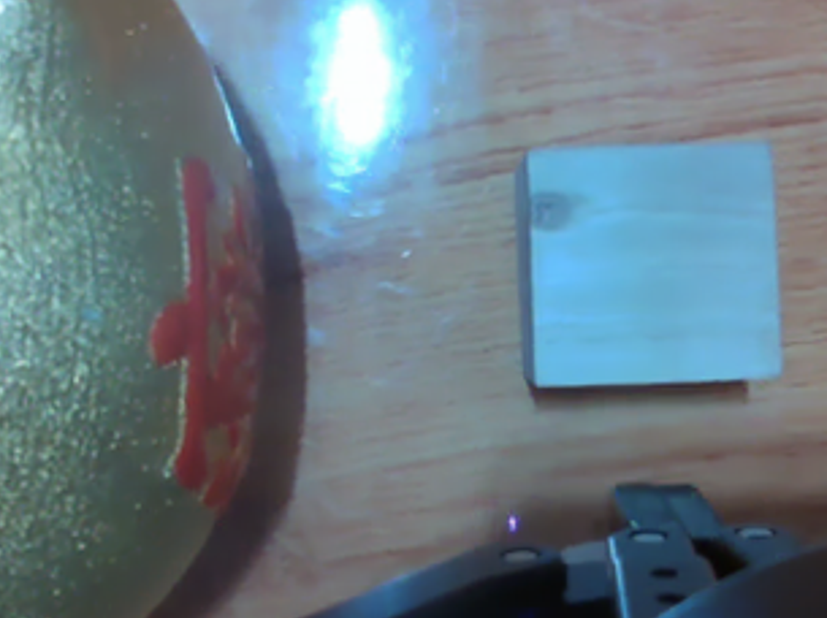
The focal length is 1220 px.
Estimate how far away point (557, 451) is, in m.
0.295
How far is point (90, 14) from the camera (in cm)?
20.2
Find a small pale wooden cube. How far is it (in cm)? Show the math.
Pixel: (643, 218)
Edge pixels: (523, 269), (777, 260)
Size in pixels = √((777 − 523)² + (269 − 260)²) = 254 px
Physical size ≈ 5.1 cm
Depth = focal length × physical size ÷ size in pixels = 1220 × 5.1 ÷ 254 = 24.5 cm
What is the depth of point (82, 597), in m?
0.199
